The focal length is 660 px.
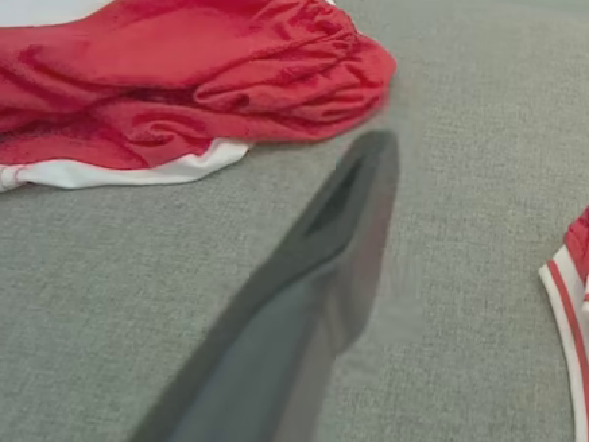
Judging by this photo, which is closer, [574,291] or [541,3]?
[574,291]

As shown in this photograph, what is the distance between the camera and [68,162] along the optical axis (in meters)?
0.320

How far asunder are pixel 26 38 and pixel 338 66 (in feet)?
0.443

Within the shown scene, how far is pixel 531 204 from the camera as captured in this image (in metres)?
0.294

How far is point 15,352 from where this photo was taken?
0.266 metres

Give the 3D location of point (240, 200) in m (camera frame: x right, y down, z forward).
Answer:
(-0.022, -0.010, 0.306)

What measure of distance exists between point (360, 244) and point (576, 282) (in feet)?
0.632

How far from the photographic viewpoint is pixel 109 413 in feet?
0.809

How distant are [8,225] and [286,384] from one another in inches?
10.12

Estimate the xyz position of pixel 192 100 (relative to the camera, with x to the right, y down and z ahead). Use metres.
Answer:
(-0.045, -0.056, 0.321)

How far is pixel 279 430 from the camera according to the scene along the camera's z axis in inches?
2.87

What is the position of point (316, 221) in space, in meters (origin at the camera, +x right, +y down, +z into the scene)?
(0.003, 0.000, 0.089)

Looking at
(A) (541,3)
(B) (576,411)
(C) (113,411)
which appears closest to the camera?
(B) (576,411)

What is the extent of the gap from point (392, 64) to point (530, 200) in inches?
4.39

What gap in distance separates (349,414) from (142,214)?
126 mm

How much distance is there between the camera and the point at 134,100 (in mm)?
325

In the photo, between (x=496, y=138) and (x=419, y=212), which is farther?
(x=496, y=138)

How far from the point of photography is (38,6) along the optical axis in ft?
1.157

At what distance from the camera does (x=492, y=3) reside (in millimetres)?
470

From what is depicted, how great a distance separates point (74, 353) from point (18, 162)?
103 millimetres

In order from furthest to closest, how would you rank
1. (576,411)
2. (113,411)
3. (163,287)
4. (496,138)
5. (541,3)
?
1. (541,3)
2. (496,138)
3. (163,287)
4. (113,411)
5. (576,411)

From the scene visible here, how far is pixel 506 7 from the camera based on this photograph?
1.532 ft
